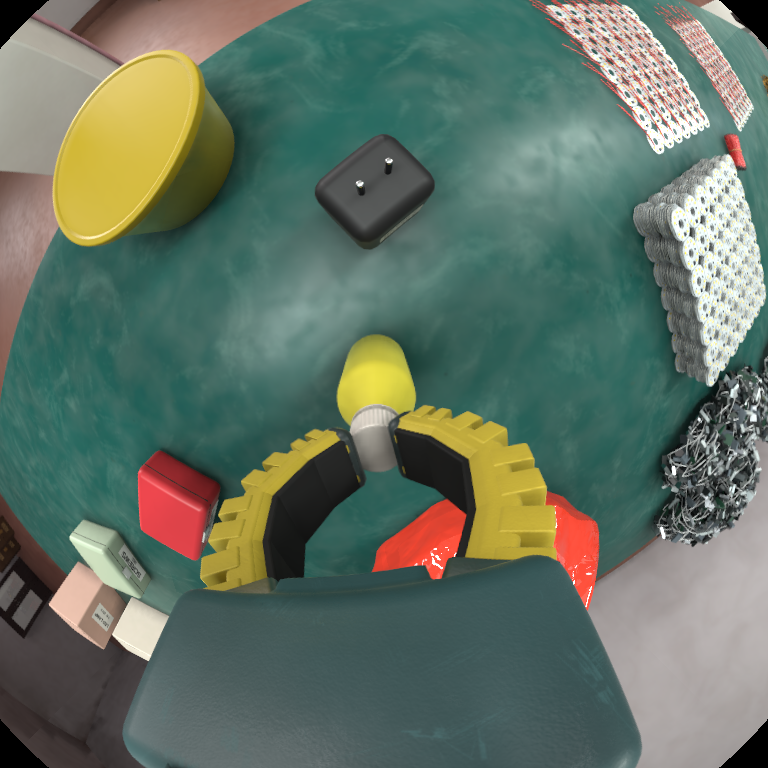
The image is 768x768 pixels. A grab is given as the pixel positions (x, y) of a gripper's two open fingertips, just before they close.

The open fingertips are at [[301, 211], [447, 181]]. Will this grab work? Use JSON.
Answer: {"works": true}

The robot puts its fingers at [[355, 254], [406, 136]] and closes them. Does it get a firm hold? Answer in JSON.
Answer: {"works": true}

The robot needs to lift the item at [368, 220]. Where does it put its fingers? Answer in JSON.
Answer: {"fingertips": [[322, 234], [426, 151]]}

